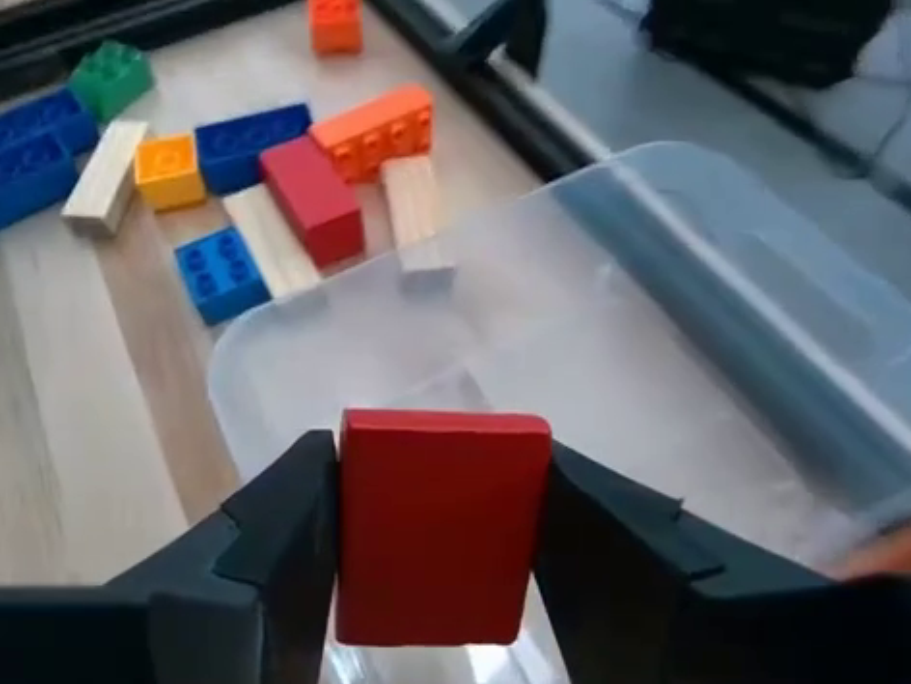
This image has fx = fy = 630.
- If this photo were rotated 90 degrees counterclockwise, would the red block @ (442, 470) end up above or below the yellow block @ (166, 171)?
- Above
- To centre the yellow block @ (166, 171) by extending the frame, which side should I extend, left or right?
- Left
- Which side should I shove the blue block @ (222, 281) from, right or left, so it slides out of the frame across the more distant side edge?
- Left
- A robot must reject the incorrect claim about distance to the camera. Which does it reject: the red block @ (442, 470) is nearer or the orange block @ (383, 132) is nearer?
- The orange block is nearer
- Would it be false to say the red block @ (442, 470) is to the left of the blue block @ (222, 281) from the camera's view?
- Yes
